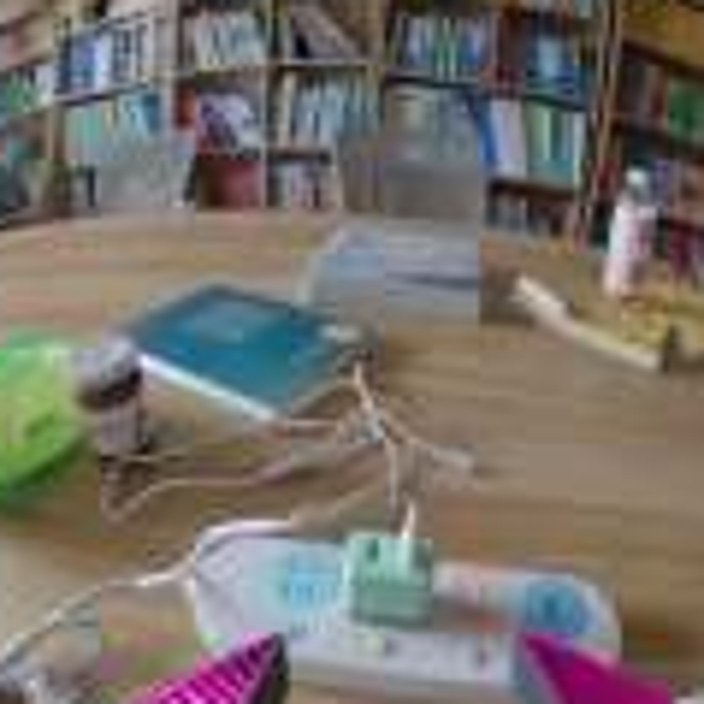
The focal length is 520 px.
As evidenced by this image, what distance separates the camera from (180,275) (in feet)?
2.382

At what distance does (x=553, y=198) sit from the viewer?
1.855m

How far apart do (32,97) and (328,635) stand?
8.659 ft

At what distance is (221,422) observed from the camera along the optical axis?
16.56 inches

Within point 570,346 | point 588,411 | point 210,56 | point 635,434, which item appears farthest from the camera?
point 210,56

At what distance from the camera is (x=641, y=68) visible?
152.1 cm

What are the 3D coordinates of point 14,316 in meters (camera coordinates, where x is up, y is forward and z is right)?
(0.075, 0.637, -0.491)

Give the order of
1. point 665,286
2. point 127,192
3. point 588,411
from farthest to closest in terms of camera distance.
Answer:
point 127,192 → point 665,286 → point 588,411

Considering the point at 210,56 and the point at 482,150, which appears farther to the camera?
the point at 210,56

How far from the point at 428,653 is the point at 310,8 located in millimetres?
1999

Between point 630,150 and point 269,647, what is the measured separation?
2096 millimetres

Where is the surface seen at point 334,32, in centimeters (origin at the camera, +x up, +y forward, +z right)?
(118.1, 161.5, -8.4)

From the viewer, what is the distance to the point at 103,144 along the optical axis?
6.237 feet

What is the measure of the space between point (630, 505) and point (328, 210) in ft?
5.776

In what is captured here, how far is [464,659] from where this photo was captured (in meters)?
0.211

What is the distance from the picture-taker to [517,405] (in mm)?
458

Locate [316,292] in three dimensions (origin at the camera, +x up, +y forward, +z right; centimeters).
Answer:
(7.3, 62.1, -4.3)

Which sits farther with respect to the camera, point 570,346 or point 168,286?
point 168,286

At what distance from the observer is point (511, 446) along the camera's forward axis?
0.406 m

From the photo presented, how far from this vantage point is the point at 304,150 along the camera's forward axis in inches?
74.29

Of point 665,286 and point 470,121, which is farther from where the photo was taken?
point 470,121

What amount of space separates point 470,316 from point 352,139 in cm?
93.9

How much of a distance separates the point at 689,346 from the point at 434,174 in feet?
3.335
